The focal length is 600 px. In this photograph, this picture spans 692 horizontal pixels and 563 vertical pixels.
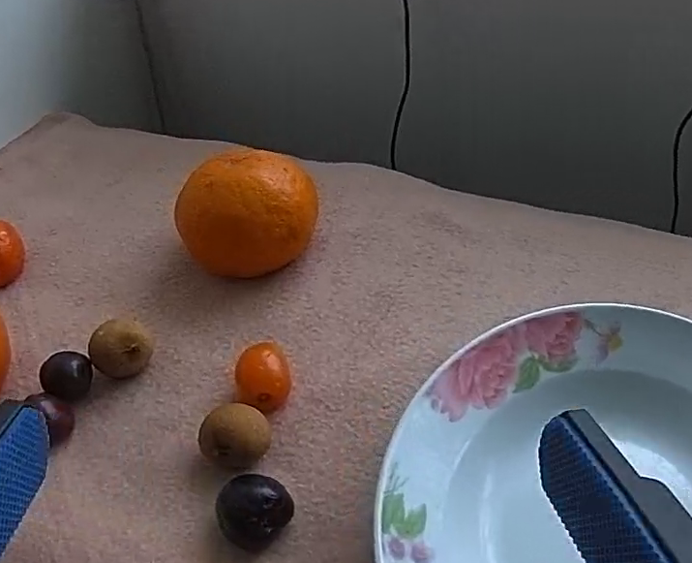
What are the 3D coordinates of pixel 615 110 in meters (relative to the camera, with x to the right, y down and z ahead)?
(0.205, -0.124, 0.404)

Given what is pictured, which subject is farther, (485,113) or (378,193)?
(485,113)

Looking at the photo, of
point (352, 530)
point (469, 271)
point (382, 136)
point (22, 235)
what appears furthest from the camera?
point (382, 136)

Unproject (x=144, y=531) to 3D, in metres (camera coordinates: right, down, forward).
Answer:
(-0.073, 0.095, 0.201)

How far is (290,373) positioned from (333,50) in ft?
1.007

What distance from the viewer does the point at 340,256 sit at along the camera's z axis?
0.309 metres

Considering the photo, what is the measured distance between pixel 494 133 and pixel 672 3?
0.178 meters

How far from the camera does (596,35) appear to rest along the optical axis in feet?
1.231

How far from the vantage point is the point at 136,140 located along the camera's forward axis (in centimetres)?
40.7

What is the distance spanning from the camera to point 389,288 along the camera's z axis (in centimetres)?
29.2

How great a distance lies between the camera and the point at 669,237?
0.311m

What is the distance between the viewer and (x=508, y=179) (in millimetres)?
476

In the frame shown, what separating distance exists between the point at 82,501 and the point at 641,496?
0.204 metres

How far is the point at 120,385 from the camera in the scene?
10.03 inches

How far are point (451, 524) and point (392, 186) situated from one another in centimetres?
21.3

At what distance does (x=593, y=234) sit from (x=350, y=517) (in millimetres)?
208

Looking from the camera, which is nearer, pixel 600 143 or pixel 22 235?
pixel 22 235

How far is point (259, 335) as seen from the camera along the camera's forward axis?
0.890ft

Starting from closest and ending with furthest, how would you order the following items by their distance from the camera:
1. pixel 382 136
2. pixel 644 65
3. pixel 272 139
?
pixel 644 65 < pixel 382 136 < pixel 272 139

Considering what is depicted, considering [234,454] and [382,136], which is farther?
[382,136]

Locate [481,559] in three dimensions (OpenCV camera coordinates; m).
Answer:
(0.047, 0.094, 0.183)

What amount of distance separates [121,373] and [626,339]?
217mm

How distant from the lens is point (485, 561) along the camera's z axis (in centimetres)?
18.3
